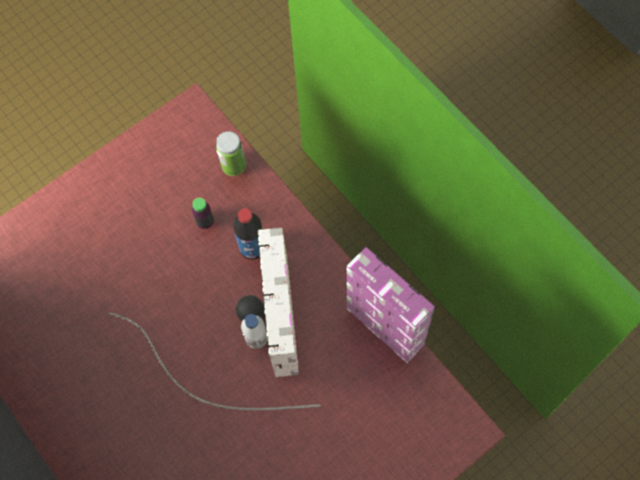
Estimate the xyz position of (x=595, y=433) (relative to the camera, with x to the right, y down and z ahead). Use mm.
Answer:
(841, 590, 2913)

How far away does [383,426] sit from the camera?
215.4 centimetres

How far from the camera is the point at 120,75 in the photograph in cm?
343.3

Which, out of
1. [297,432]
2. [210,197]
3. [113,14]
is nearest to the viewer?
[297,432]

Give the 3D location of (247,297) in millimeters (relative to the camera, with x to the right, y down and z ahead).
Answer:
(-168, 133, 2215)

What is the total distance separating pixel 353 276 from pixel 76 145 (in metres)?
1.662

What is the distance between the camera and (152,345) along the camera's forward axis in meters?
2.235

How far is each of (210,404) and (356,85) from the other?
35.71 inches

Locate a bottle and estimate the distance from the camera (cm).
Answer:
[254, 331], 212.8 cm

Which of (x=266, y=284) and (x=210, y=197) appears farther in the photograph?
(x=210, y=197)

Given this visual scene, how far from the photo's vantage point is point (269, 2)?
3.533m

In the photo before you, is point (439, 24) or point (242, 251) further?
point (439, 24)

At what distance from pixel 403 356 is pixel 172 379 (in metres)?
0.535

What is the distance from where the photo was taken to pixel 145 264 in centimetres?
231.6

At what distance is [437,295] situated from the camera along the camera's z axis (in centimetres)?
306.2

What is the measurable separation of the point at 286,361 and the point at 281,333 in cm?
8.0

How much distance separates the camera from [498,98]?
3.356m

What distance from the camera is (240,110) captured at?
3366mm
